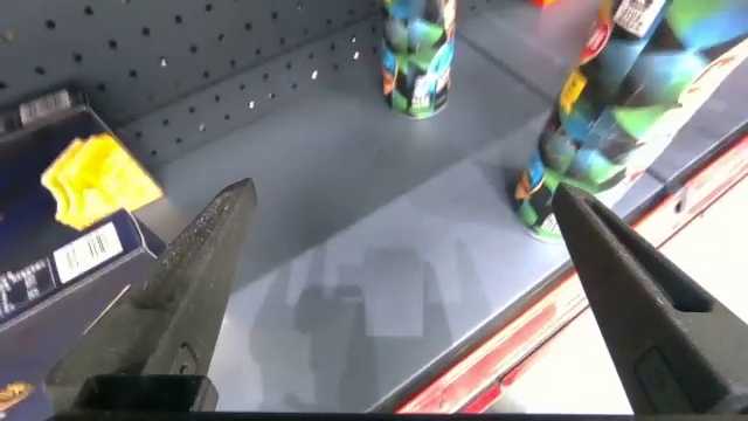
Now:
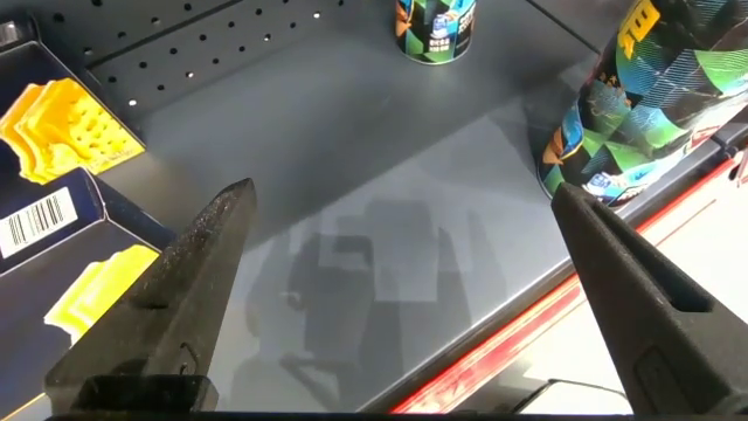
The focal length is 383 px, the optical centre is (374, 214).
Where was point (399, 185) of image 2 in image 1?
[389, 221]
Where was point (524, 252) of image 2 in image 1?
[501, 277]
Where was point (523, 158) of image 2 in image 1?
[499, 195]
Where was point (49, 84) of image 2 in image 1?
[90, 140]
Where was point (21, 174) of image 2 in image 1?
[56, 217]
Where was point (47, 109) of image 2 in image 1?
[86, 160]
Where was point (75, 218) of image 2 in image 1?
[120, 249]
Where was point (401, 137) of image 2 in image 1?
[390, 180]
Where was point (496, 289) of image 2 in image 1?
[477, 311]
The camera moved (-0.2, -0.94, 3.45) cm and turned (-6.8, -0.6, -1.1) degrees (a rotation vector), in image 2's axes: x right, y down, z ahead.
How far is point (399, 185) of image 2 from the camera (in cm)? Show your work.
Same point in image 1: (389, 221)
Lens distortion: small
With the camera's turn undone = (389, 221) rotated by (6.8, 0.6, 1.1) degrees = (393, 176)
Disparity in y = 176 - 185 = -9 px, too small to triangulate
Depth by eye: about 27.3 cm
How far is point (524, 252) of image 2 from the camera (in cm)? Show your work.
Same point in image 1: (501, 277)
Lens distortion: small
With the camera's turn undone = (501, 277) rotated by (6.8, 0.6, 1.1) degrees = (503, 234)
Disparity in x = 503 - 524 = -21 px
Pixels from centre = 503 - 374 = 129 px
Depth = (focal length * move right - pixels from centre * move ahead) / disparity = (383 * (-0.2) - 129 * 3.45) / (-21) = (-76.6 - 445.05) / (-21) = -521.65 / (-21) = 24.8 cm
